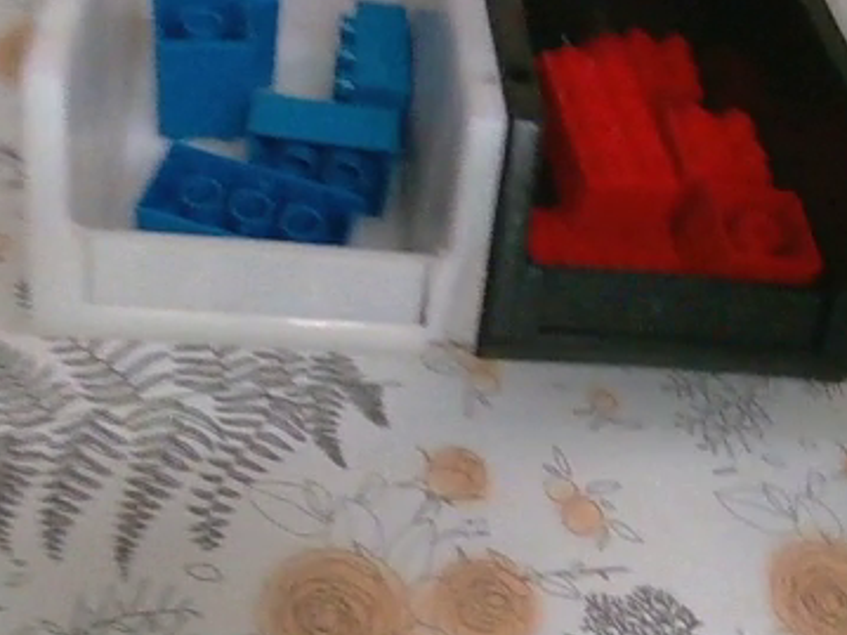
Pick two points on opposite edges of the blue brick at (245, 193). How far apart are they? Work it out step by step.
Actual span: about 6.5 cm
Edges: (149, 186), (359, 203)
Span in the image = sqrt((359 - 149)^2 + (203 - 186)^2) = 211 px
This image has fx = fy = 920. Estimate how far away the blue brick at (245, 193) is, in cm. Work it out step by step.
Distance from the camera = focal length * actual span / span in the image = 920 * 6.5 / 211 = 28.3 cm
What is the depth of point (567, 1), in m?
0.356
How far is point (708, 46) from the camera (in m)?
0.358
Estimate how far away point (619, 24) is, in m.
0.366
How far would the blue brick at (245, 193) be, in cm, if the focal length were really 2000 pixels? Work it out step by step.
Distance from the camera = focal length * actual span / span in the image = 2000 * 6.5 / 211 = 61.6 cm
